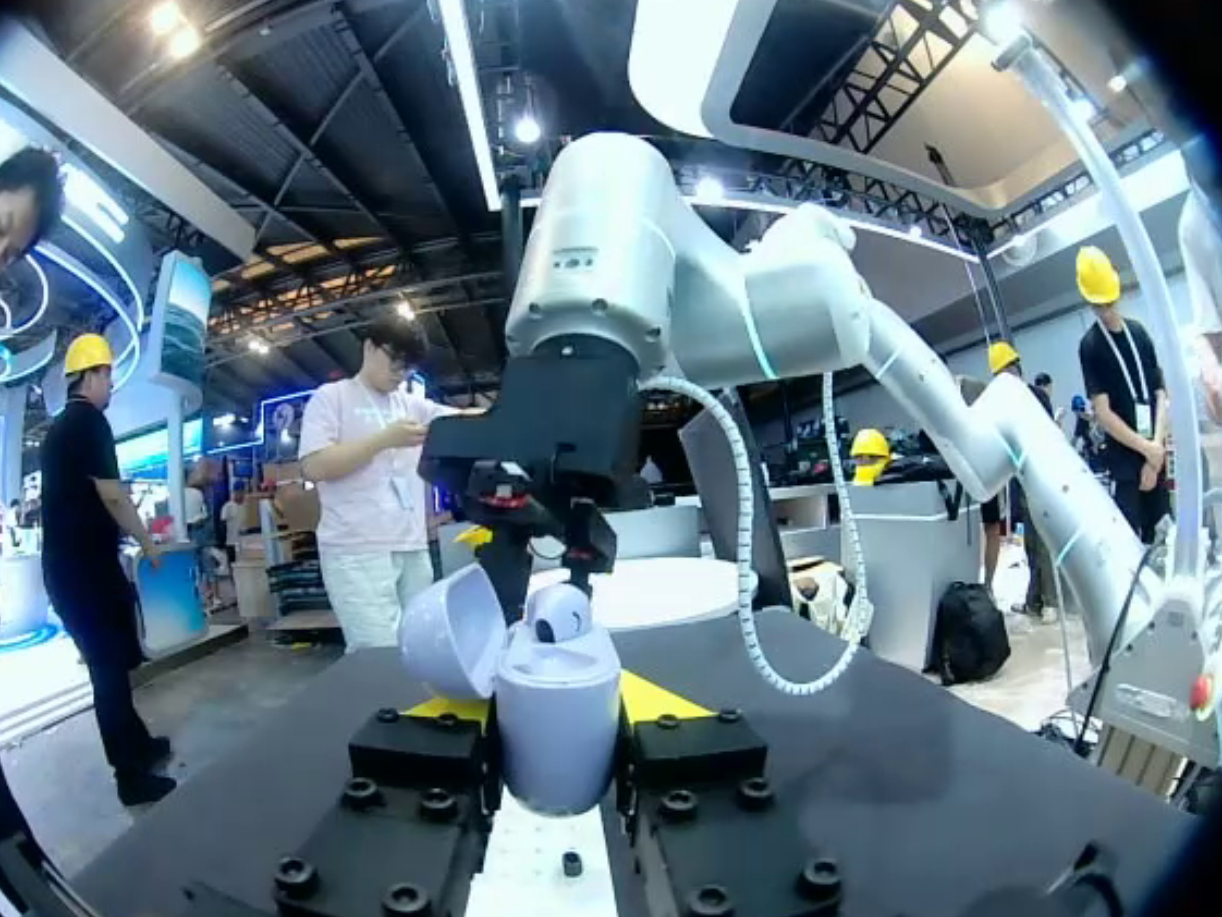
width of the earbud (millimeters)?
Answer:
14 millimetres
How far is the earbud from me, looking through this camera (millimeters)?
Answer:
96 millimetres
